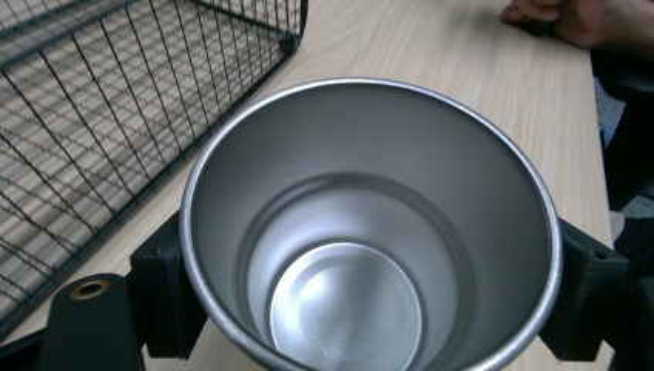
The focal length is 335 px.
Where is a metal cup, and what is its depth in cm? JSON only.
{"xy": [371, 232], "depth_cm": 11.2}
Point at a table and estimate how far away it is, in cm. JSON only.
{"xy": [465, 70], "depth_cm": 32.1}
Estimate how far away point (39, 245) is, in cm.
17.4
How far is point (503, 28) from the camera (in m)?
0.382
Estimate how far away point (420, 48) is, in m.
0.335
